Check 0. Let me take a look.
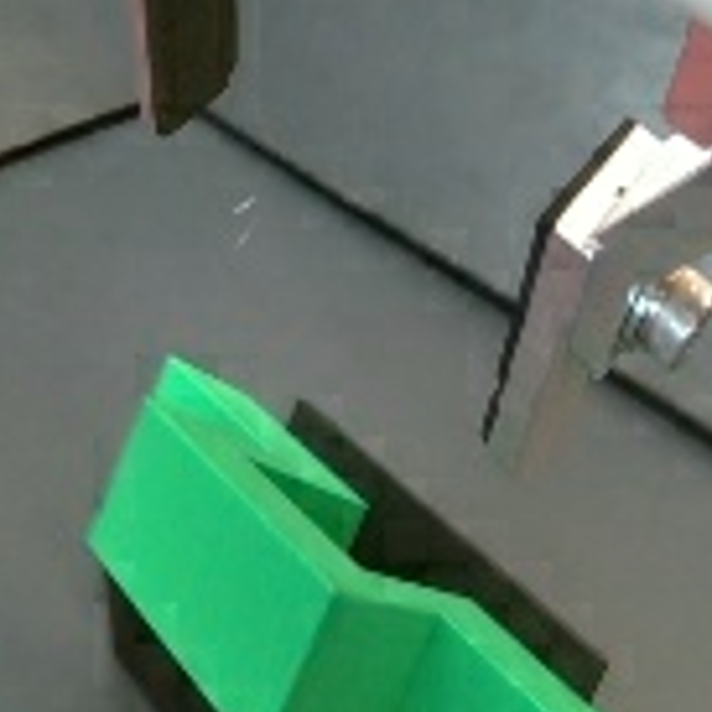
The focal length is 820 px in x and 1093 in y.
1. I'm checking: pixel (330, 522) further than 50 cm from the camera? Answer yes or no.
no
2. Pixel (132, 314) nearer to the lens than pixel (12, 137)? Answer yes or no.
yes
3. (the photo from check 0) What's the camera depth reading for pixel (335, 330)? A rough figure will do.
approximately 39 cm
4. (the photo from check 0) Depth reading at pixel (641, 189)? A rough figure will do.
approximately 11 cm
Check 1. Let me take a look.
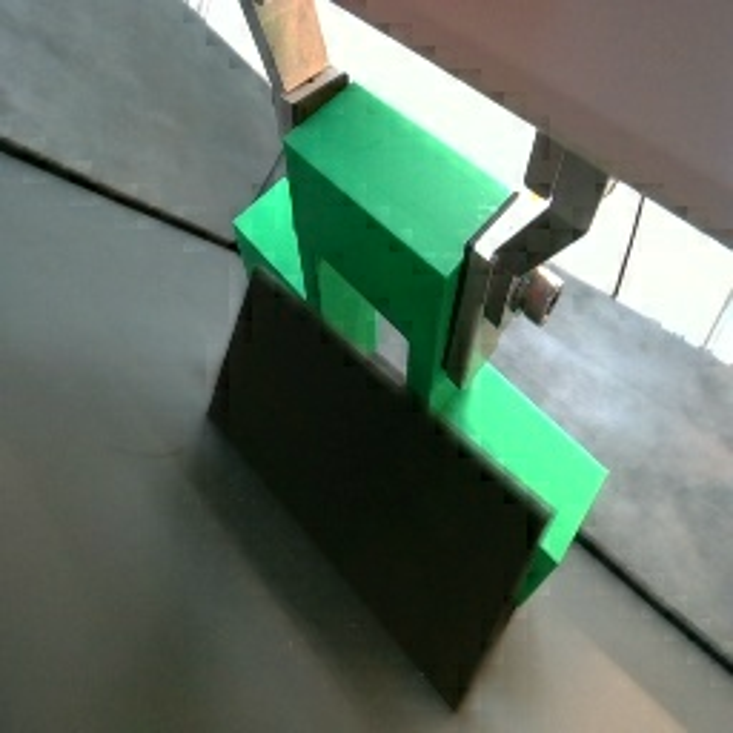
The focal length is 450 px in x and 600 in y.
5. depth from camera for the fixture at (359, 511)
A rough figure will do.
approximately 14 cm
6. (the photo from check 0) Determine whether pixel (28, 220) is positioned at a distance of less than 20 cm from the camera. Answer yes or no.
no
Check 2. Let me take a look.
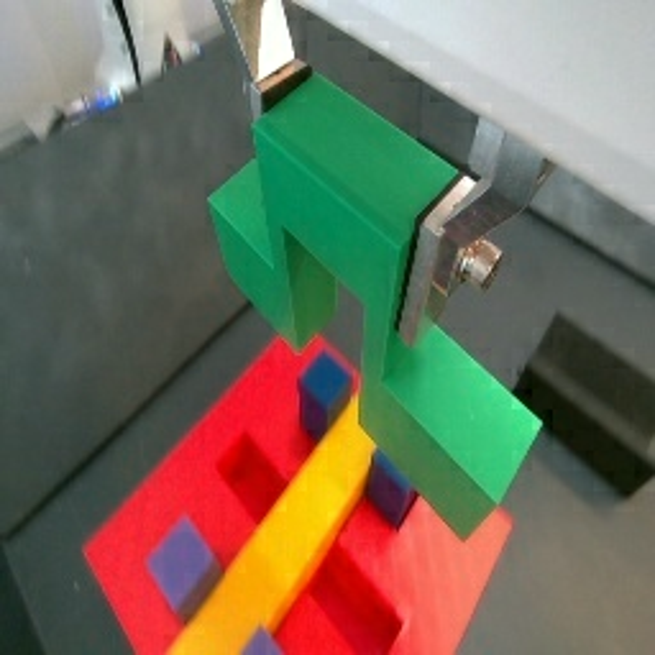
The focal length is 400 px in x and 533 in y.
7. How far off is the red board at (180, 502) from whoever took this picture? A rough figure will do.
approximately 31 cm
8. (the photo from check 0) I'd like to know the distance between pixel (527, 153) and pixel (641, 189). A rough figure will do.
approximately 33 cm
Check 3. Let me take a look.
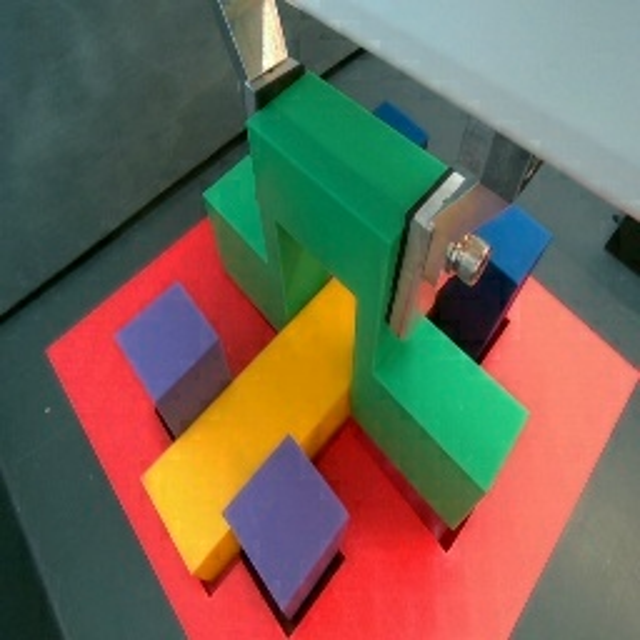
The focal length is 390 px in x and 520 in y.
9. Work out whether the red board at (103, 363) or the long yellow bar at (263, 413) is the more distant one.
the red board
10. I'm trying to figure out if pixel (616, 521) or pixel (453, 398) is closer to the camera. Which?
pixel (453, 398)
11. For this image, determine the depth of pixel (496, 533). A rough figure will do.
approximately 18 cm
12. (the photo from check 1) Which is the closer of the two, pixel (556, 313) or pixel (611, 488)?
pixel (611, 488)
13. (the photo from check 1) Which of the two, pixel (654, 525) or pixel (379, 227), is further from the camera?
pixel (654, 525)
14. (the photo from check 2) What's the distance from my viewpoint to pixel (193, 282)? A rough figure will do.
approximately 43 cm
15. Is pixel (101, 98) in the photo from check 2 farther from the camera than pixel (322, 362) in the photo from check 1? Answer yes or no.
yes
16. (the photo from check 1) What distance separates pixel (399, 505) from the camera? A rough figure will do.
approximately 13 cm
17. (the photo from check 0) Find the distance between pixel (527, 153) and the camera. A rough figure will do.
approximately 42 cm
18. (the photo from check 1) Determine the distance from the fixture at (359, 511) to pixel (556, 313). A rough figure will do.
approximately 35 cm
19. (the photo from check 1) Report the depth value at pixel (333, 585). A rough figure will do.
approximately 14 cm
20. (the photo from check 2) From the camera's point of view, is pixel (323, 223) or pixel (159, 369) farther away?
pixel (159, 369)
